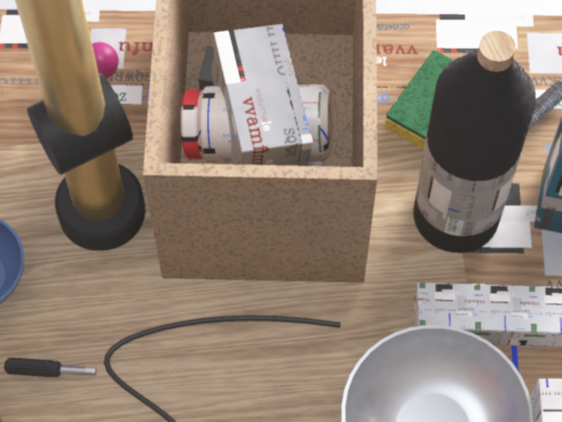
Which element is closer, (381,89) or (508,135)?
(508,135)

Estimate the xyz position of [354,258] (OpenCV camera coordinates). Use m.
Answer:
(0.070, 0.045, 1.378)

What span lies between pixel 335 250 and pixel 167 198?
18.2 cm

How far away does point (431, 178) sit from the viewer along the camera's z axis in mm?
1345

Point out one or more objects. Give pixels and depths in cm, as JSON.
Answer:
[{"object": "box", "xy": [261, 97], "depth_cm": 131.4}, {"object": "bottle", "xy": [473, 145], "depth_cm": 124.8}]

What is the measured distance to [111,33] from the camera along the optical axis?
1561 mm

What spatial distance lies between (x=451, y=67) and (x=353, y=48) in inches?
11.60

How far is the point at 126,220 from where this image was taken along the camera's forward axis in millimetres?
1421

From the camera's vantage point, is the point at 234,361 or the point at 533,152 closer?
the point at 234,361

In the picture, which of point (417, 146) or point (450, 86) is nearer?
point (450, 86)

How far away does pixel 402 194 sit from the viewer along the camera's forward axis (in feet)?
4.833

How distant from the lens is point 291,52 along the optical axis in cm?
154.5

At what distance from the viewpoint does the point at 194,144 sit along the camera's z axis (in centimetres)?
134.9

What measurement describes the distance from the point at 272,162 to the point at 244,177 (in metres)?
0.083

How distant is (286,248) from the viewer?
1.362 meters

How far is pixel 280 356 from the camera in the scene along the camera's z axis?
139.5 cm

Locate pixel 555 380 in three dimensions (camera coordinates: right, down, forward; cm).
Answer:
(24.8, 15.2, 130.4)

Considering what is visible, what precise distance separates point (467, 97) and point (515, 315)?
0.257 metres
